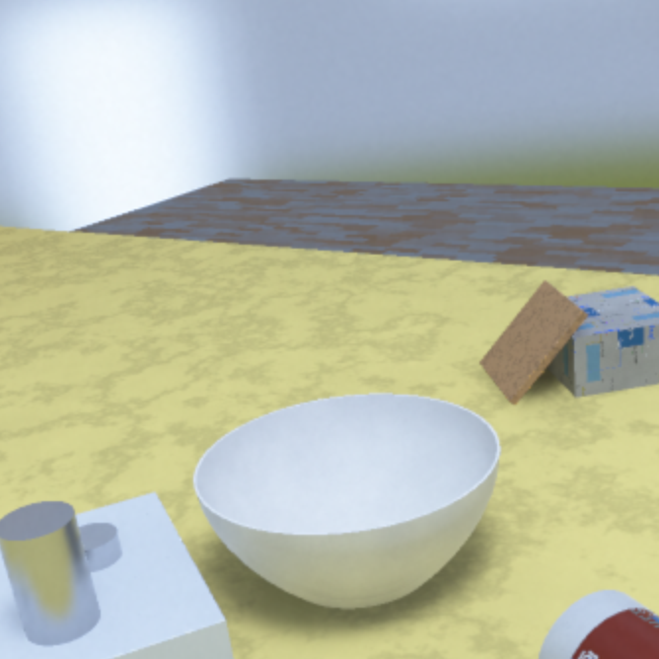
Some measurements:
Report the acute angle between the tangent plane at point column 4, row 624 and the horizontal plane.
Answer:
0°.
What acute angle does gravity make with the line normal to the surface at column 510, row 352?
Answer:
47°.
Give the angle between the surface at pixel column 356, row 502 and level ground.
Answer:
48°.
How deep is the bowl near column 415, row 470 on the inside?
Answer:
0.060 m.
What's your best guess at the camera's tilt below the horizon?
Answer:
19°.
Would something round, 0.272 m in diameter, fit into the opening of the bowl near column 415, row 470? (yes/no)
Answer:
No.
